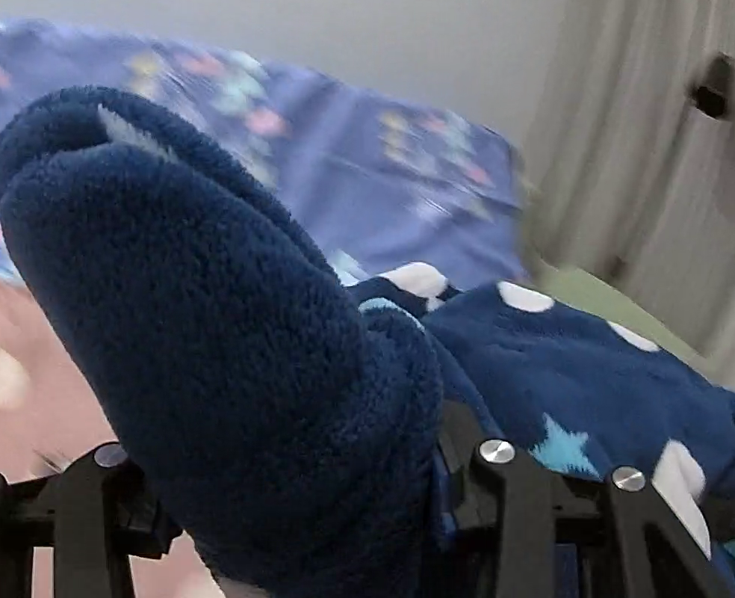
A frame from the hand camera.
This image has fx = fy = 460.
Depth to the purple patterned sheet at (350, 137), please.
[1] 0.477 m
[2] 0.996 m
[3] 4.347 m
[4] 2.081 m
[2]

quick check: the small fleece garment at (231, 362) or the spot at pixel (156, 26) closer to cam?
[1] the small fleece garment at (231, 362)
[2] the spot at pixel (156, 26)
[1]

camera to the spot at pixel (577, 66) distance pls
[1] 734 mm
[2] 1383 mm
[2]

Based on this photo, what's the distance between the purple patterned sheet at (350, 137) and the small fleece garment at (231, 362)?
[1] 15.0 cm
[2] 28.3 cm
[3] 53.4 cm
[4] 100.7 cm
[4]

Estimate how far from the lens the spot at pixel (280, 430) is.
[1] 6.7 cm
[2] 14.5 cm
[1]

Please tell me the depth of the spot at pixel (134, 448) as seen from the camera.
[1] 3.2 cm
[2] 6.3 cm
[2]

